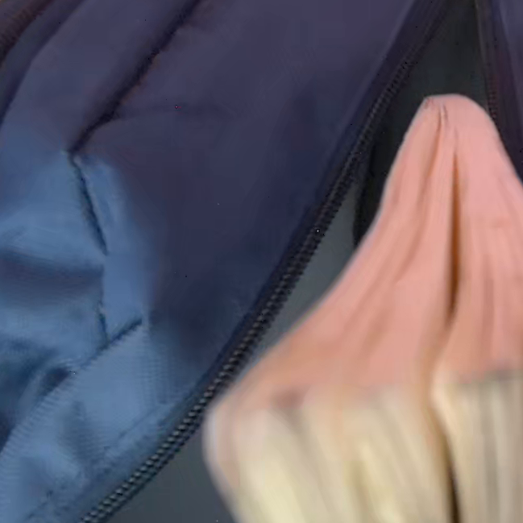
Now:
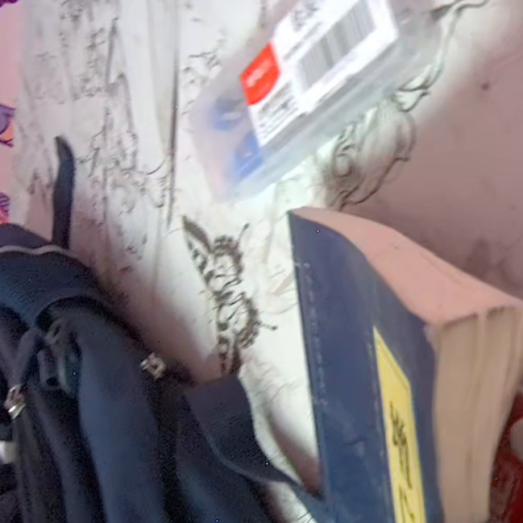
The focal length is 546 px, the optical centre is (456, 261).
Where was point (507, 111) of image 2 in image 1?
out of view
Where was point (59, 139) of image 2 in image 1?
out of view
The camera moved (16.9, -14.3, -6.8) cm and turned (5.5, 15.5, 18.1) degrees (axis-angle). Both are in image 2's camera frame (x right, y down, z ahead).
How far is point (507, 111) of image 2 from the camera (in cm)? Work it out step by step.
Same point in image 1: out of view, so can't triangulate
Estimated depth ≈ 15.1 cm
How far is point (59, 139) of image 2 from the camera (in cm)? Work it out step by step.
Same point in image 1: out of view, so can't triangulate
Estimated depth ≈ 38.3 cm
